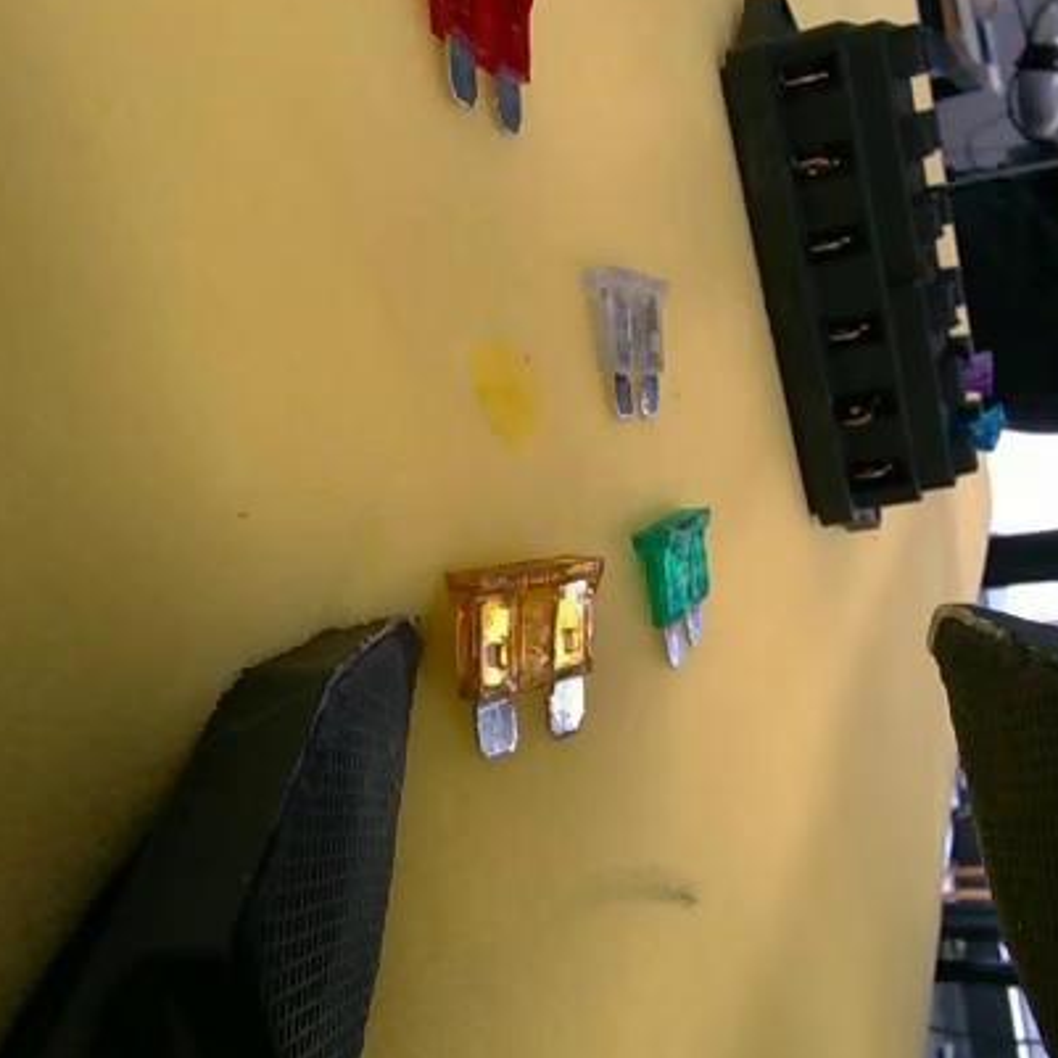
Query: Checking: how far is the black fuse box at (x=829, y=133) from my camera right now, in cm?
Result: That's 19.8 cm.
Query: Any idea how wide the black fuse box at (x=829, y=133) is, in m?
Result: I'd estimate 0.037 m.
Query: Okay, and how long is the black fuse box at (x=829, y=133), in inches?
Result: 3.8 in or so.
